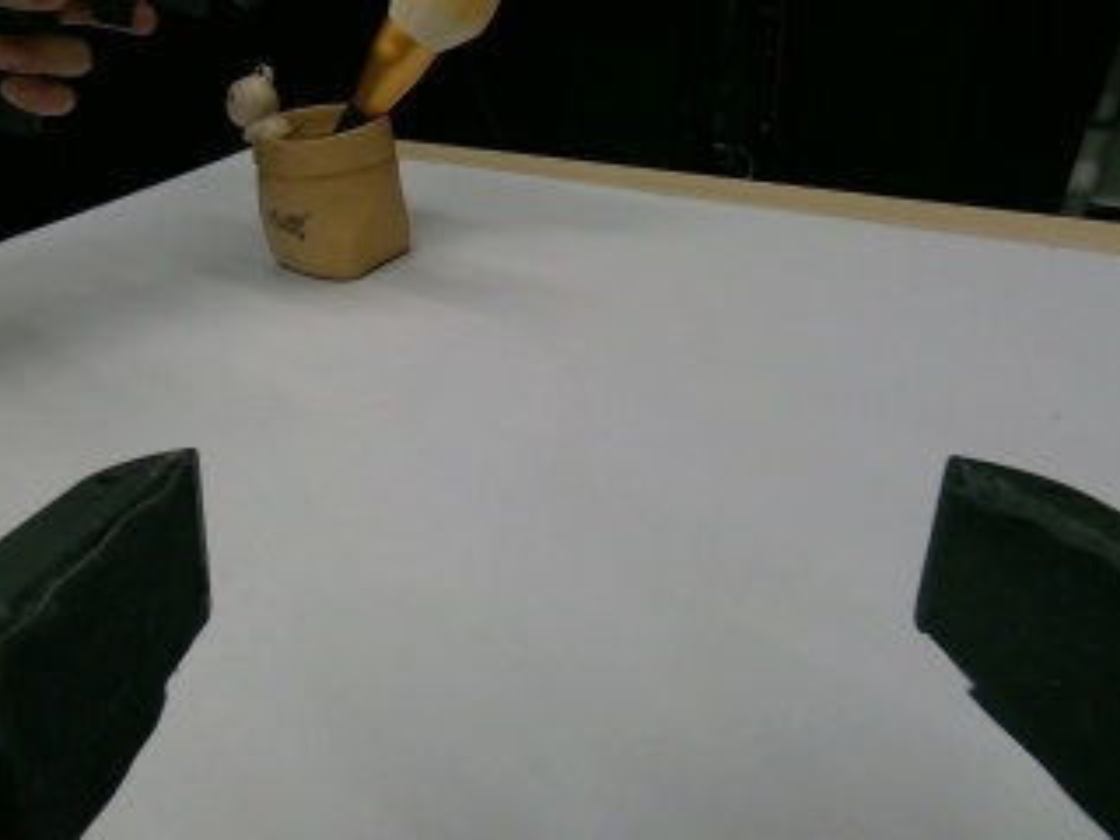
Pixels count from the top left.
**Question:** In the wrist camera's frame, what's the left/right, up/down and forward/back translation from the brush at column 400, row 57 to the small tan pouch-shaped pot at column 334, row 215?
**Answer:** 3.7 cm left / 7.1 cm down / 2.5 cm forward

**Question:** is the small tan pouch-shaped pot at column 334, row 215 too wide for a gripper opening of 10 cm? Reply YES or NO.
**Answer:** NO

